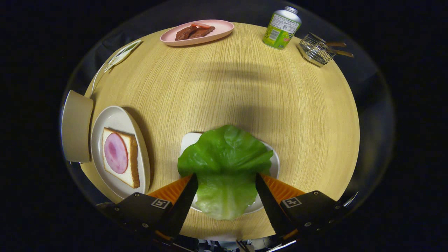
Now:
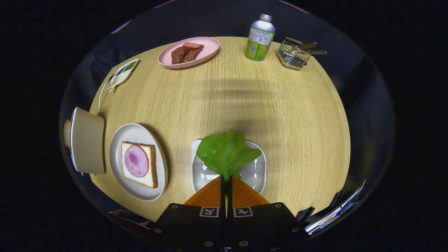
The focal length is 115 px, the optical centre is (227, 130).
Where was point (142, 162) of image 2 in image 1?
[121, 155]
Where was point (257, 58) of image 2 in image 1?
[277, 46]
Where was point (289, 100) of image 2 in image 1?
[311, 97]
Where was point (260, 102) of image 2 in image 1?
[279, 93]
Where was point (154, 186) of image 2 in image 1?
[135, 186]
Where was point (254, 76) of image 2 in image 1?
[273, 63]
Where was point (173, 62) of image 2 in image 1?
[177, 39]
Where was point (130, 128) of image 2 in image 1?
[113, 111]
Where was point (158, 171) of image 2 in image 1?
[139, 168]
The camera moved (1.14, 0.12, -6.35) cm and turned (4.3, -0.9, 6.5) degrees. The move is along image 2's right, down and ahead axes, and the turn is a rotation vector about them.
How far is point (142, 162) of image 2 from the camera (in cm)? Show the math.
Same point in image 1: (121, 155)
Lens distortion: too large to triangulate
Depth by eye ≈ 18.8 cm
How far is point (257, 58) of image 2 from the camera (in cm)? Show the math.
Same point in image 1: (277, 46)
Lens distortion: too large to triangulate
Depth by eye ≈ 27.0 cm
